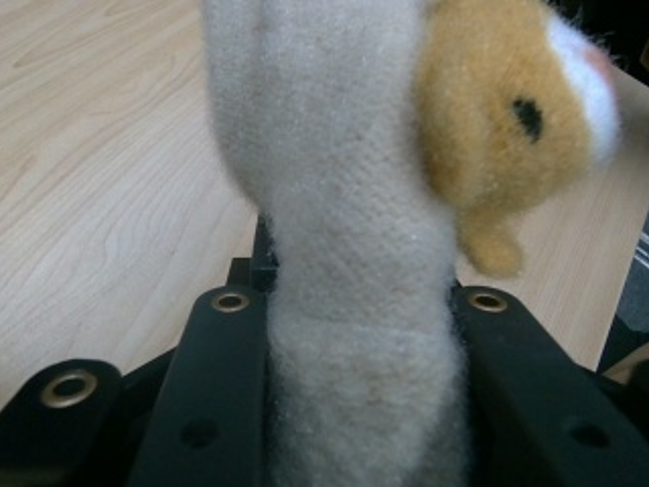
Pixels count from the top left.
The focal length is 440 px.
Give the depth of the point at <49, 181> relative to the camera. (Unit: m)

0.251 m

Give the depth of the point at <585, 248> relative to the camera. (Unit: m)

0.326 m

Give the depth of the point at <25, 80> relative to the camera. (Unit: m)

0.275 m

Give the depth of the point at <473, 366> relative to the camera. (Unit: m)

0.071 m

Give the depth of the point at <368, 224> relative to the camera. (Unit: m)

0.072 m

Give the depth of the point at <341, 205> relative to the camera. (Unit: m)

0.072 m

